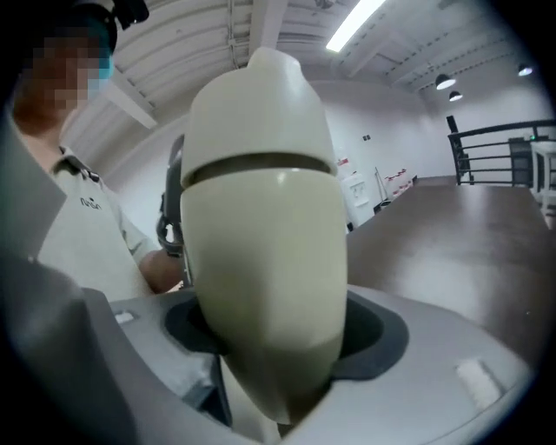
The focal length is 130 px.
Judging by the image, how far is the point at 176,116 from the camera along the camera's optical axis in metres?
1.197

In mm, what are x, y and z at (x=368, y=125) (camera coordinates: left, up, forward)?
(-1602, 1712, 1842)

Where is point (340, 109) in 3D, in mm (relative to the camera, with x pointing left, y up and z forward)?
(-975, 1827, 1698)

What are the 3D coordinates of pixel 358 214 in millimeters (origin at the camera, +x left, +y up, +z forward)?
(-1065, 61, 1668)

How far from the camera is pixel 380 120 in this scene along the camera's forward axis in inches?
73.67

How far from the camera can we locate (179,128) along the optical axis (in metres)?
1.324

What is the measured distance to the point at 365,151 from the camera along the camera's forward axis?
74.63 inches

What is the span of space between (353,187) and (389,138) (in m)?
1.787

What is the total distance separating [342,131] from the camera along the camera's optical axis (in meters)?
1.769

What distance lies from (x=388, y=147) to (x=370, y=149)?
0.593 metres

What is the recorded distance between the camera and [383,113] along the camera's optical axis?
6.118 feet

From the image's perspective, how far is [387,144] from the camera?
6.461 feet

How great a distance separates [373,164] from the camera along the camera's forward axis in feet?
6.420
